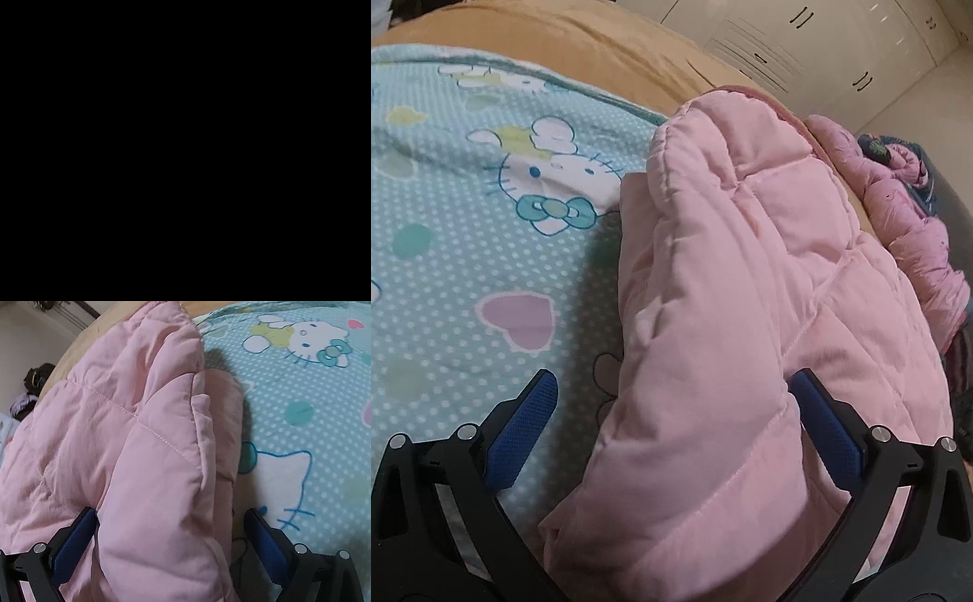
What depth would a depth sensor at the camera report for the blanket at (320, 413)?
A) 0.103 m
B) 0.420 m
C) 0.208 m
=> A
Work out how far point (210, 551) is from the camera's viewpoint.
A) 0.034 m
B) 0.017 m
C) 0.066 m
D) 0.009 m
=> C
depth of point (279, 423)
A) 0.071 m
B) 0.319 m
C) 0.117 m
D) 0.193 m
=> C
Point (209, 331) is it farther from camera than point (306, 540)?
A) Yes
B) No
=> A
What is the distance between point (281, 527) and the blanket at (320, 413), measured point to point?
A) 0.168 m
B) 0.083 m
=> B
So how much further back is point (231, 319) than point (176, 375), then?
A) 0.118 m
B) 0.180 m
C) 0.077 m
=> C
What's the z-distance of point (281, 527) from the camera?
A) 0.092 m
B) 0.179 m
=> A
Could you work out the distance between point (279, 423) and point (176, 375)?
A) 0.078 m
B) 0.423 m
C) 0.138 m
D) 0.241 m
=> A
